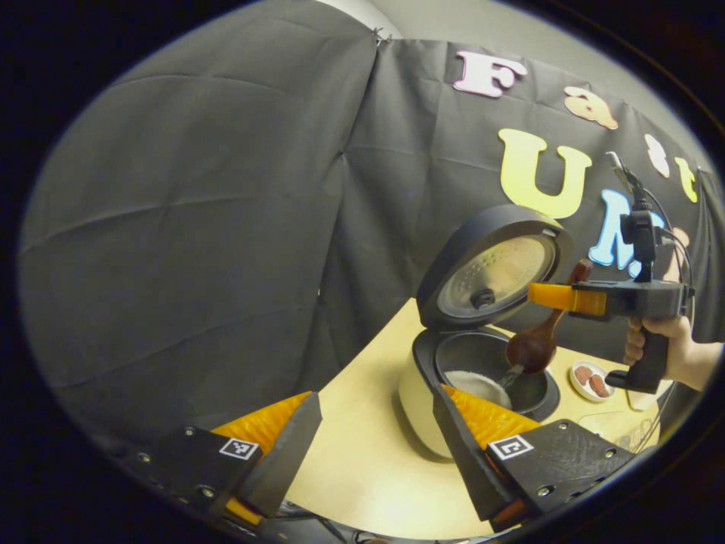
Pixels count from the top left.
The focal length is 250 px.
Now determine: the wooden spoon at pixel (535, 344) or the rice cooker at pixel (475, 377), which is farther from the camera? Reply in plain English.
Of the wooden spoon at pixel (535, 344) and the rice cooker at pixel (475, 377), the one with the larger depth is the rice cooker.
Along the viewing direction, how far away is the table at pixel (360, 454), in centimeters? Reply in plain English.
The distance from the camera to the table at pixel (360, 454) is 27.5 centimeters.
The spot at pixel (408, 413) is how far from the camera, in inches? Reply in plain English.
In this image, the depth of the spot at pixel (408, 413) is roughly 12.9 inches.
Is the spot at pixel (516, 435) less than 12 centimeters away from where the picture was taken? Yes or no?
Yes.
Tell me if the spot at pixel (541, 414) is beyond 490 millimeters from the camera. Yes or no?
No.
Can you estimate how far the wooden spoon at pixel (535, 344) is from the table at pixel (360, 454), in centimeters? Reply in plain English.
As the crow flies, the table at pixel (360, 454) to the wooden spoon at pixel (535, 344) is 33.2 centimeters.
